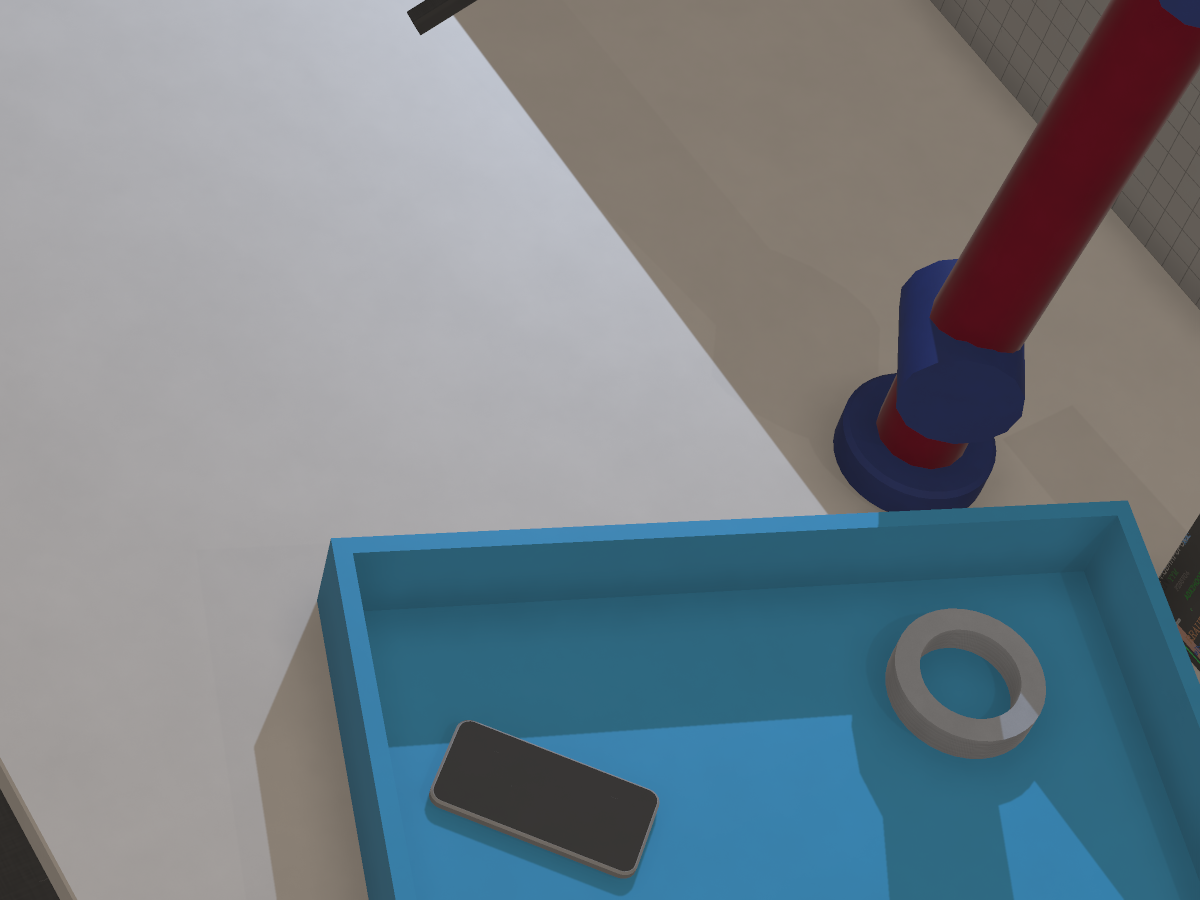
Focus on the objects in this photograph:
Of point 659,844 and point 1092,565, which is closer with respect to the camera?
point 659,844

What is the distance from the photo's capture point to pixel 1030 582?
2.02m

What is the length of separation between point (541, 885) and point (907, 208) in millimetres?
740

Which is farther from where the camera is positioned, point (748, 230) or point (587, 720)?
point (748, 230)

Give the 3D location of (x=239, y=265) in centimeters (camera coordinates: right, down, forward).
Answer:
(-27.5, -14.1, 205.8)

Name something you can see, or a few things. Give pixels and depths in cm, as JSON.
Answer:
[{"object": "phone", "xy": [545, 799], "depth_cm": 181.1}]

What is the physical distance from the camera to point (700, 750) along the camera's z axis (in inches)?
73.65

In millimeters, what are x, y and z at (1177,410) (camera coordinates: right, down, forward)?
(465, -32, 2171)

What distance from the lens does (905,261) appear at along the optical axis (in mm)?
2210

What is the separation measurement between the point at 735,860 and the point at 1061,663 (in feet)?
1.05

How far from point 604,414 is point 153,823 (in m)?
0.49

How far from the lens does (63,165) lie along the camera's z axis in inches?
81.98

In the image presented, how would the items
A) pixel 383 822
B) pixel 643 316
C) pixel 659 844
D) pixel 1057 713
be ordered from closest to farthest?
1. pixel 383 822
2. pixel 659 844
3. pixel 1057 713
4. pixel 643 316

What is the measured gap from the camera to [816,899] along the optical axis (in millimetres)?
1817

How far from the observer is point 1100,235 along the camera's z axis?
2.28m

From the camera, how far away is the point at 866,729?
191.1cm

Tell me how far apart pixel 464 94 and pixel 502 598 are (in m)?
0.51

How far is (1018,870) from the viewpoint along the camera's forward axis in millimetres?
1865
